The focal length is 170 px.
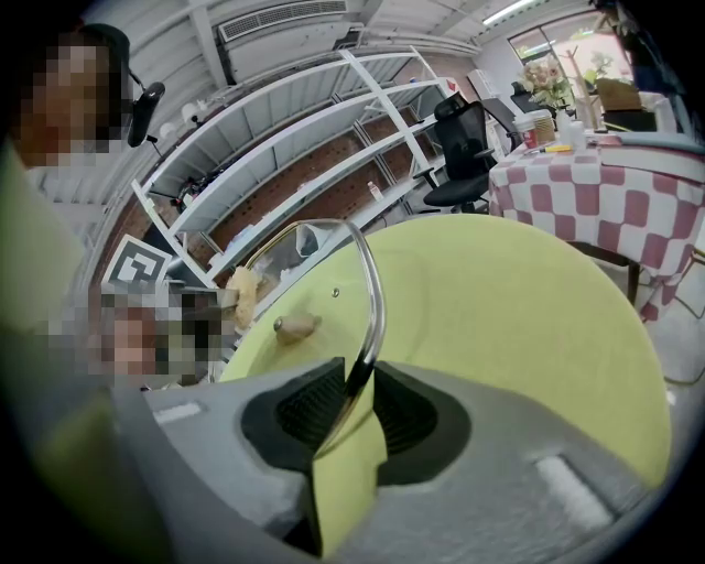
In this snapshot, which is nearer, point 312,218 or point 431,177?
point 431,177

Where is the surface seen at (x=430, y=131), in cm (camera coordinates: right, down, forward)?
(104.3, -205.1, 181.7)

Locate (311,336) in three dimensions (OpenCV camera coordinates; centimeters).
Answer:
(-6.3, 8.5, 21.7)

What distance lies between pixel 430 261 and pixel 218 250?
1878mm

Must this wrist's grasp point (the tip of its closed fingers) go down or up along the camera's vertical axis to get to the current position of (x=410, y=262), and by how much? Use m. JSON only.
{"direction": "up", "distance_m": 0.069}

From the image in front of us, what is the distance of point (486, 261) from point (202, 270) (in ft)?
4.688

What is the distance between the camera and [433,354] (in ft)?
0.363

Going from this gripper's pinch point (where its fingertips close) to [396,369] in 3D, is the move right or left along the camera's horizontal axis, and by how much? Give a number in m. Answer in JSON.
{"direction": "right", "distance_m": 0.029}

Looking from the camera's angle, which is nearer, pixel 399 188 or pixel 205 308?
pixel 205 308

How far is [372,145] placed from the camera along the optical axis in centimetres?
112.0

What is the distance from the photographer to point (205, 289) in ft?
0.560

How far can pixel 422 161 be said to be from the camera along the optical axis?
130.1cm

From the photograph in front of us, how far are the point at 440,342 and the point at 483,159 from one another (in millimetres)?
1605

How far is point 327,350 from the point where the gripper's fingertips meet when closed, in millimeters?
83

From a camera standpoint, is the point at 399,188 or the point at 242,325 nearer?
the point at 242,325

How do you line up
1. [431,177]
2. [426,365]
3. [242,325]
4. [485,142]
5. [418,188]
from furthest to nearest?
[418,188], [431,177], [485,142], [242,325], [426,365]

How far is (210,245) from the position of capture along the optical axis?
1311mm

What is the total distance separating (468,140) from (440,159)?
0.529 m

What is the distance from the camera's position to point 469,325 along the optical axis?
0.108 m

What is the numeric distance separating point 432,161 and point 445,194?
0.870m

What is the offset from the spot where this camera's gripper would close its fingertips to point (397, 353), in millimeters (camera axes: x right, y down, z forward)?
(40, 12, 23)

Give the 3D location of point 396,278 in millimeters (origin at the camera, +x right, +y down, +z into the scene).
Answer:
(49, 4, 206)

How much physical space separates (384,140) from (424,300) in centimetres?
150.4

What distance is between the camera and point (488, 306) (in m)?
0.108

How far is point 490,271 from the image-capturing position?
0.415 ft

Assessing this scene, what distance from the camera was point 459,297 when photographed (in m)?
0.130

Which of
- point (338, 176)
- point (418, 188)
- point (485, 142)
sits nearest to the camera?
point (485, 142)
